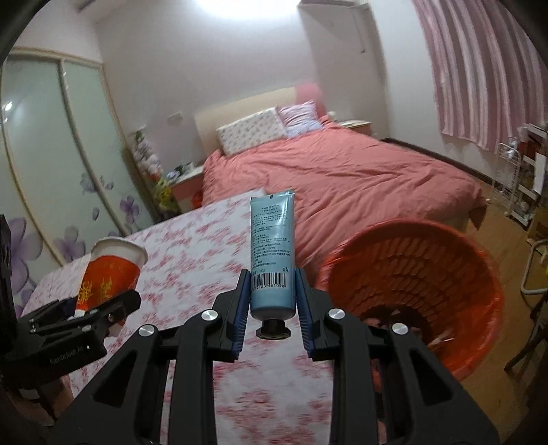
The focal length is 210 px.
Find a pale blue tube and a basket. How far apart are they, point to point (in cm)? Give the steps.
Pale blue tube: pixel (273, 212), depth ≈ 15.5 cm
Basket: pixel (413, 272), depth ≈ 33.8 cm
Offset across the image ≈ 29.2 cm
Depth offset = 33.8 − 15.5 = 18.3 cm
Distance = √(offset across the image² + depth offset²) = √(29.2² + 18.3²) = 34.5 cm
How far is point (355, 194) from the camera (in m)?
0.87
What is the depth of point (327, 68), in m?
2.05
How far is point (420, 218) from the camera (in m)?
0.67
